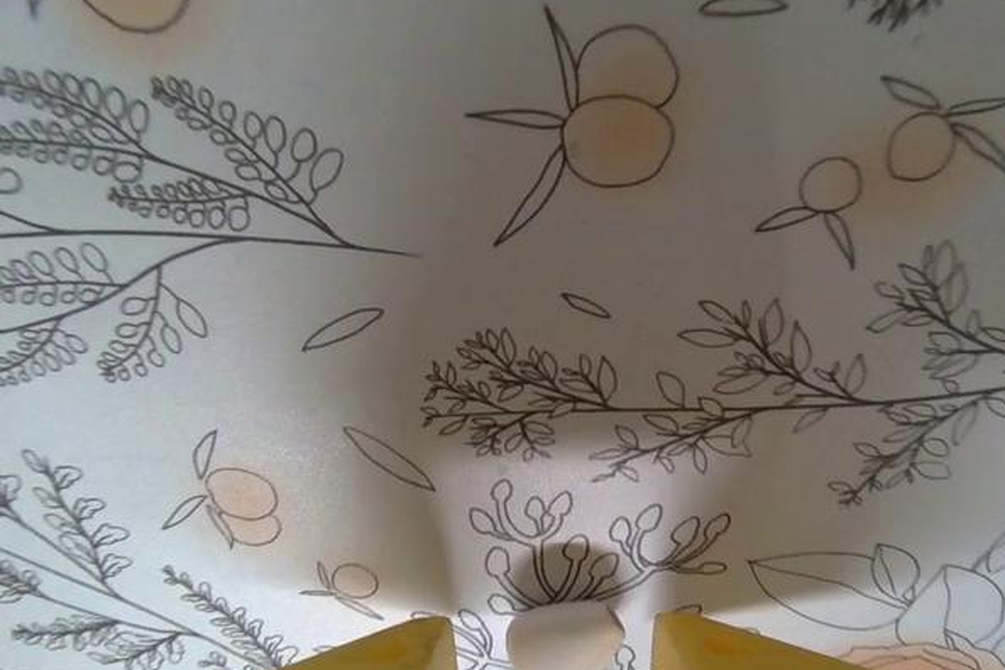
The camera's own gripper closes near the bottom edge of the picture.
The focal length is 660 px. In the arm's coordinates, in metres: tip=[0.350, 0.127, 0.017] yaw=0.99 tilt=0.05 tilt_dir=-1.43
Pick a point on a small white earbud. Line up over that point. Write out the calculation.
Small white earbud: pixel (560, 657)
Going straight down, the gripper lands at: (554, 636)
Error right in the image ≈ 0.001 m
Error up in the image ≈ -0.004 m
Image right, in the arm's axes = (cos(yaw), sin(yaw)) = (cos(0.99), sin(0.99)) = (0.549, 0.836)
Image up, in the arm's axes = (-sin(yaw), cos(yaw)) = (-0.836, 0.549)
Move = error right · image right + error up · image up = 0.001 · (0.549, 0.836) + (-0.004) · (-0.836, 0.549) = (0.004, -0.001) m
Goal = tip + move = (0.350, 0.127) + (0.004, -0.001) = (0.354, 0.126) m
Distance to move = √(0.004² + (-0.001)²) = 0.004 m
Lined up to begin with (within 0.02 m)? 0.004 < 0.02, so yes
